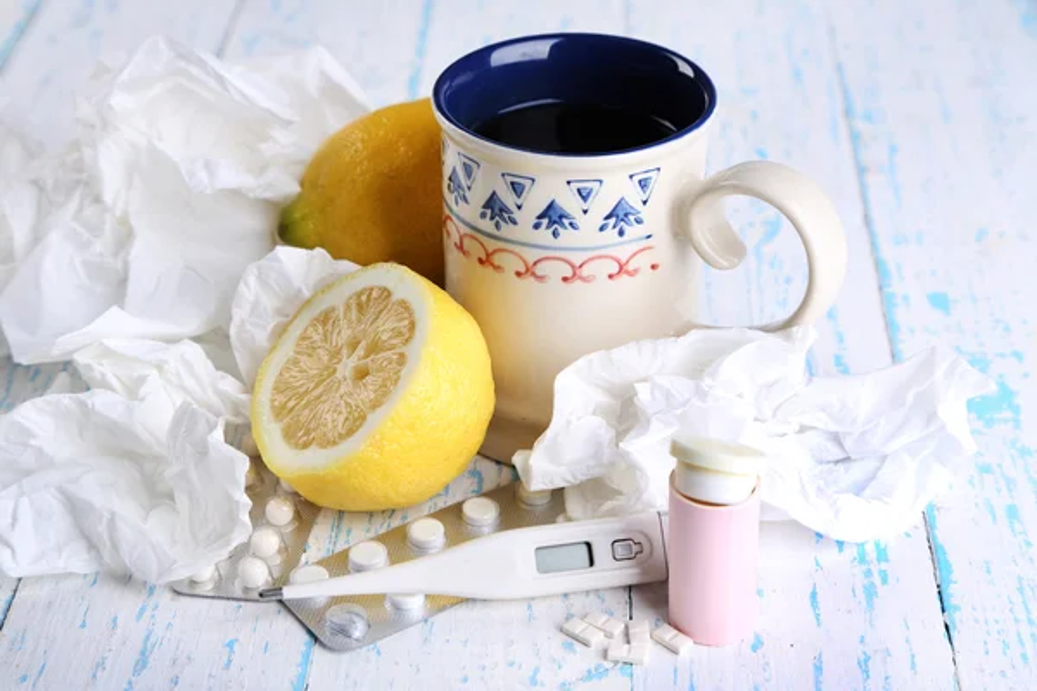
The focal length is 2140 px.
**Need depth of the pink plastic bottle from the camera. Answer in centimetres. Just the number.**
58.6

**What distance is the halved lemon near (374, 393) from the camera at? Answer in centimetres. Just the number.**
62.9

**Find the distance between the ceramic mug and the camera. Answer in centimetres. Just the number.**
63.2

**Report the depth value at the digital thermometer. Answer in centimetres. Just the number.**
62.1

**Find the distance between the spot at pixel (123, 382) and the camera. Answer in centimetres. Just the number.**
68.2

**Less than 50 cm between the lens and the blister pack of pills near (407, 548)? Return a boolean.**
False

